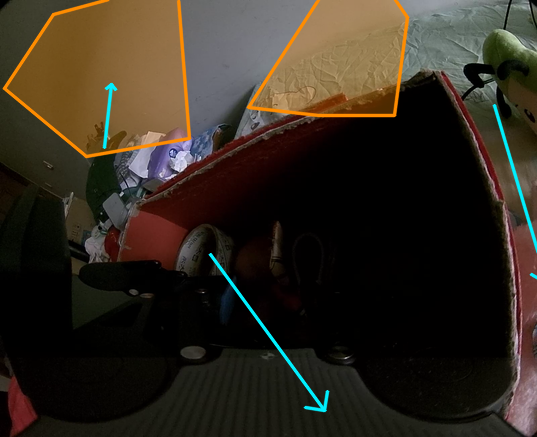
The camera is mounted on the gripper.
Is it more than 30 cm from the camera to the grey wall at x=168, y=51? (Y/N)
Y
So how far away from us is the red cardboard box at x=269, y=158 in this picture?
approximately 15.1 cm
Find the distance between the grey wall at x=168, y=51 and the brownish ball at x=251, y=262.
approximately 51.0 cm
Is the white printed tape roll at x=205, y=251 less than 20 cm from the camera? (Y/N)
N
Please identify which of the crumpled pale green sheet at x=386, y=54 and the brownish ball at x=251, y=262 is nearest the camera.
the brownish ball
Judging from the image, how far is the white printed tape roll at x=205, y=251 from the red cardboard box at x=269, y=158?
approximately 17.0 cm
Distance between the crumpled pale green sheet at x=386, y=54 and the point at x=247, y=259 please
approximately 33.7 cm
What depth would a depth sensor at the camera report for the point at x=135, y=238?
approximately 23.4 cm
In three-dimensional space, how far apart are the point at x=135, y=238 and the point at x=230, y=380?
approximately 22.7 cm
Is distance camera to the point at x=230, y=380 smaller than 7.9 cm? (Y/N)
Y
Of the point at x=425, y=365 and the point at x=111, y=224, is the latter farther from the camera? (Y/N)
Y
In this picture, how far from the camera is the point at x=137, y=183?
approximately 56.6 cm
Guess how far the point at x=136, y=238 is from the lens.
approximately 23.5 cm
